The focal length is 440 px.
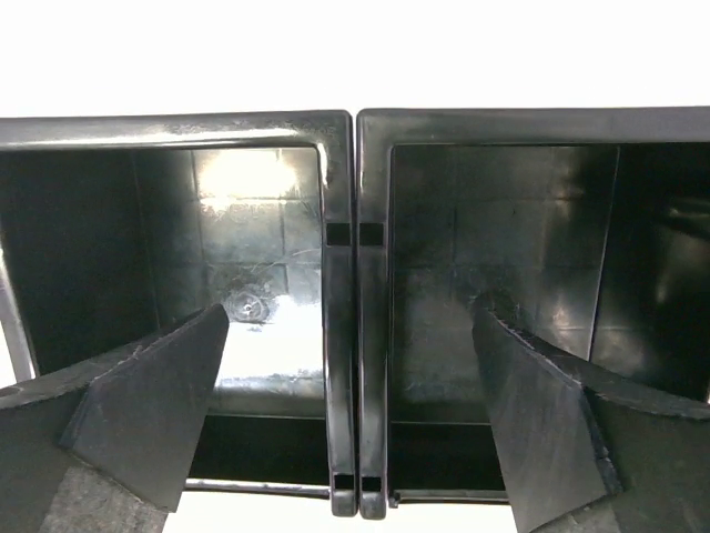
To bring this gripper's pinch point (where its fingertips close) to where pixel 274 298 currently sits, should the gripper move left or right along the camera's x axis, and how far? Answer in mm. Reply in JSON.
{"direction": "left", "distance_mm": 39}

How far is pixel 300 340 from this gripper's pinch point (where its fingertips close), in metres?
0.081

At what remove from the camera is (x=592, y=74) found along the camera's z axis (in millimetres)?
181

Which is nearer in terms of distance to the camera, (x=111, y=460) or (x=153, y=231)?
(x=111, y=460)

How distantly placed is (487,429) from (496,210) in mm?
114

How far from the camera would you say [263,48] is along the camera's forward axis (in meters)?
0.185

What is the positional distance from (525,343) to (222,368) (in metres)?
0.171

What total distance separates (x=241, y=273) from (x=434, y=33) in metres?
0.139

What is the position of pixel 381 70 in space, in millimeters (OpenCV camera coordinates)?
(7, -82, 185)

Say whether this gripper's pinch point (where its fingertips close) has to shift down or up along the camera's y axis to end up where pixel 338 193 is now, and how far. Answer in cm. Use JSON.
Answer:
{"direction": "up", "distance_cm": 3.8}

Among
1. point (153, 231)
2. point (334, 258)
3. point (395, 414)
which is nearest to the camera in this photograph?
point (334, 258)

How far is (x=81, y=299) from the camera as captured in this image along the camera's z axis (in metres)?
0.166

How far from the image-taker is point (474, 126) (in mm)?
116

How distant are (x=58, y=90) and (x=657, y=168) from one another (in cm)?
25.3

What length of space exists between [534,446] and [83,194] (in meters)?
0.173

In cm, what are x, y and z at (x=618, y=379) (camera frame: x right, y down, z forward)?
(5.1, 2.3, 8.7)

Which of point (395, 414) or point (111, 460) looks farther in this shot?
point (395, 414)

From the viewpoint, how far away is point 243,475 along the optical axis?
203 millimetres

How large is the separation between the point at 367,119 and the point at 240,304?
0.134 m

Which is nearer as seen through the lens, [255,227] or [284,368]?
[255,227]

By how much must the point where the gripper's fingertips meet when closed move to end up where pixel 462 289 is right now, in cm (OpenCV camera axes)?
(5.3, -0.6, 6.0)

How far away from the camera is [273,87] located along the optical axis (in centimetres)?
18.9

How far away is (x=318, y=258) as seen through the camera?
209 mm

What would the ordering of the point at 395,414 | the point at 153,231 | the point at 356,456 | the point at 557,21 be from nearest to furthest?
the point at 356,456 < the point at 557,21 < the point at 153,231 < the point at 395,414

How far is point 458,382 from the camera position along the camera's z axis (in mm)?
224

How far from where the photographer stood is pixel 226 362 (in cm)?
22.9

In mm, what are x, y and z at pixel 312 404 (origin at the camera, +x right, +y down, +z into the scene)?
(-27, 75, 233)
